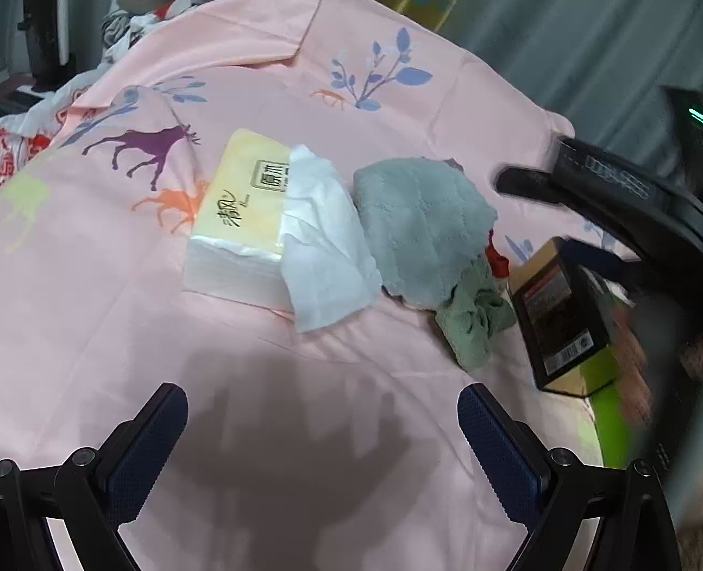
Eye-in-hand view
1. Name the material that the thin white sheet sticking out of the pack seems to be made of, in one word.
Paper
2. Find the depth of the yellow tissue pack at (240, 222). Roughly is fine.
~7 inches
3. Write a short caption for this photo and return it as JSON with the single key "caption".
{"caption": "A tissue pack, crumpled cloths and a box on a pink printed sheet"}
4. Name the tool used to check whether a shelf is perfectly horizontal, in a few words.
A spirit level
5. closest to cam between the white tissue at (327, 256) and the crumpled green cloth at (474, 320)?
the white tissue
6. How far is the grey cloth at (419, 228) located from the crumpled green cloth at (474, 320)? Roughly is fine.
~3 inches
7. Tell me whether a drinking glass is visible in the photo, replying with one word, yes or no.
No
8. Where along the depth axis is the pink printed sheet at (272, 81), counting from the camera? Roughly is fine.
~17 inches
